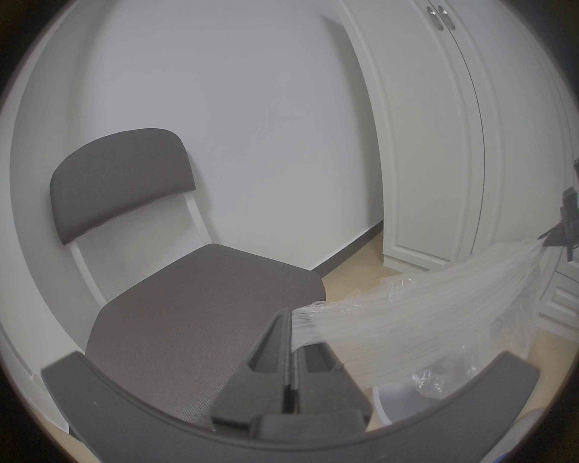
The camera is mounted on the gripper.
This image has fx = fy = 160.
### How far are the surface at (316, 100) and the surface at (229, 94) from each other in centimeters? Tell me briefly.
39.1 cm or so.

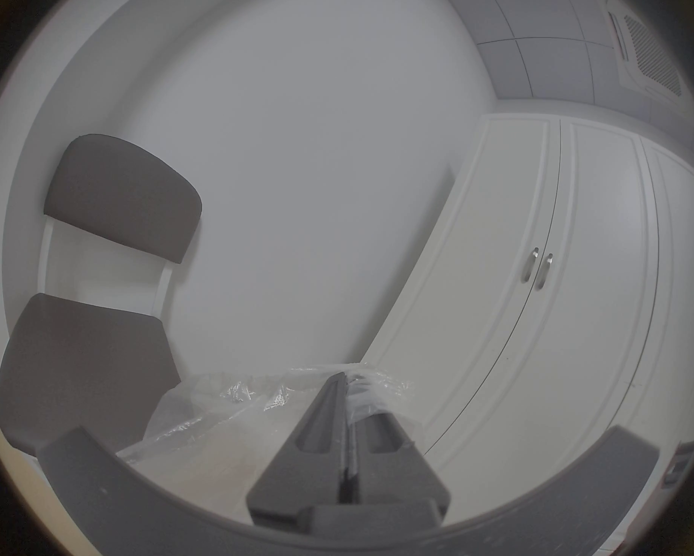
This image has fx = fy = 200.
### How far are the surface at (379, 296) and the surface at (479, 319) from each other in centimeters? Tell me briefly.
54.6 cm or so.

